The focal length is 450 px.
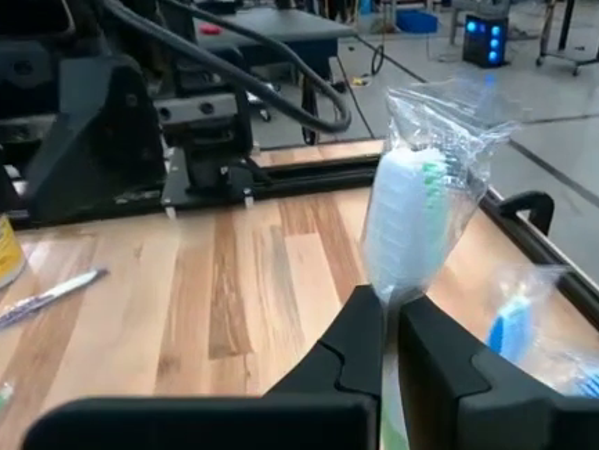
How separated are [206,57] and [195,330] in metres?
0.300

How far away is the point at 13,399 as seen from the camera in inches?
15.49

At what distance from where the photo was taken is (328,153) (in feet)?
2.486

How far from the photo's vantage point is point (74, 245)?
591 millimetres

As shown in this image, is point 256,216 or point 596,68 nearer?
point 256,216

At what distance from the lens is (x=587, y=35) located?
4696 mm

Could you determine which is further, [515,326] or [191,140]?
[191,140]

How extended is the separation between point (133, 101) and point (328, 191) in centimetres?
48.0

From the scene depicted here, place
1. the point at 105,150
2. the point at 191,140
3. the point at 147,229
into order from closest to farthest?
the point at 105,150, the point at 191,140, the point at 147,229

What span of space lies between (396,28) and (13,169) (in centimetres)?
620.4

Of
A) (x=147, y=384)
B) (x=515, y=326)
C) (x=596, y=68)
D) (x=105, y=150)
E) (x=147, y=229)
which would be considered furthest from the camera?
(x=596, y=68)

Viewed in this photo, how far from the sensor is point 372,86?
4111 mm

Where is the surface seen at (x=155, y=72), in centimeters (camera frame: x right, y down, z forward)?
(-6.8, -7.3, 22.3)

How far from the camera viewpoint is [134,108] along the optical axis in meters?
0.203

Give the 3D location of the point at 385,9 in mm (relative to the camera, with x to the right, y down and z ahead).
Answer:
(1095, -2737, 5607)

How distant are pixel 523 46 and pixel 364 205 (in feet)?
17.853

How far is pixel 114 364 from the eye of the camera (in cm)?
41.6

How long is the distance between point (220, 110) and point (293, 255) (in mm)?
326

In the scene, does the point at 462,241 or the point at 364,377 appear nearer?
the point at 364,377

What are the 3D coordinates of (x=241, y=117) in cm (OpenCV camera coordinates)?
(-2.9, -5.4, 23.1)

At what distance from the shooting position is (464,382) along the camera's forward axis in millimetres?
60

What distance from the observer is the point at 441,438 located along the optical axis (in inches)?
2.48

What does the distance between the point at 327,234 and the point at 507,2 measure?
5353mm
